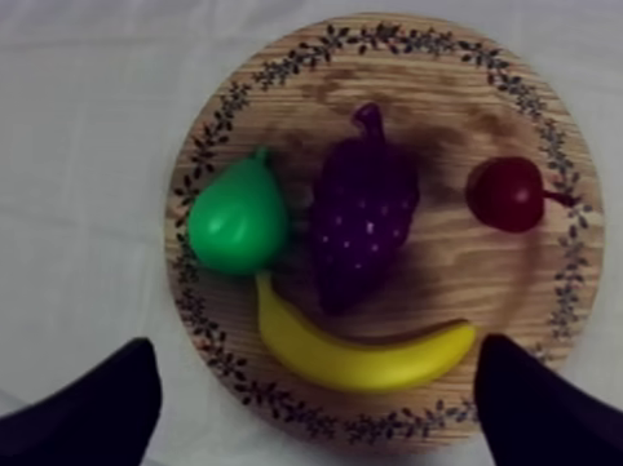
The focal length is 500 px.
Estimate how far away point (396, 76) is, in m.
0.335
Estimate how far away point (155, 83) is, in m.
0.363
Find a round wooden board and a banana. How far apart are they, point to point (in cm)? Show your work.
Round wooden board: at (472, 110), depth ≈ 32.8 cm
Banana: at (345, 365), depth ≈ 30.4 cm
Offset across the image ≈ 18.9 cm
Depth offset = 32.8 - 30.4 = 2.4 cm
Distance = √(offset across the image² + depth offset²) = √(18.9² + 2.4²) = 19.1 cm
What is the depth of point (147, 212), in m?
0.360
